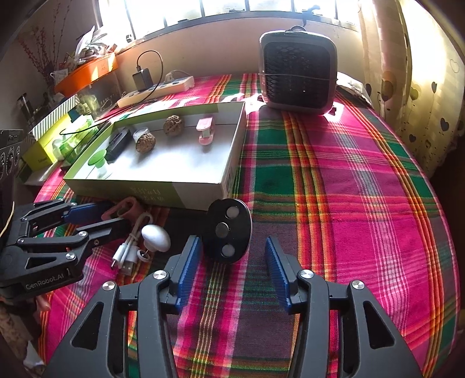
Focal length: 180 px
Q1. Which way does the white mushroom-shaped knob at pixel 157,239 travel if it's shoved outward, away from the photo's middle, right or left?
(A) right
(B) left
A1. (B)

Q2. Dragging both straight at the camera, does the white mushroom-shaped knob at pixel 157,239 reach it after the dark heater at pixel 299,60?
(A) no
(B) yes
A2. (A)

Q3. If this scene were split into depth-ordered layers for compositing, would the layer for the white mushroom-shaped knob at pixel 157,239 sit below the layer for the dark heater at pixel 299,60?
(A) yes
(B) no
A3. (B)

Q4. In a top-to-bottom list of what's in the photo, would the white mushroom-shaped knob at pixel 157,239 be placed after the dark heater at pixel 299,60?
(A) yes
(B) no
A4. (A)

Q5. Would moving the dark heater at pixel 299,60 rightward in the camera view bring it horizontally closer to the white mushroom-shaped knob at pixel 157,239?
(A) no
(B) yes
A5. (A)

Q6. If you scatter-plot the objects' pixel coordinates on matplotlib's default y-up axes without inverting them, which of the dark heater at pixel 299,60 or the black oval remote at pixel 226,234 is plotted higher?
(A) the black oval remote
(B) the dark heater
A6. (A)

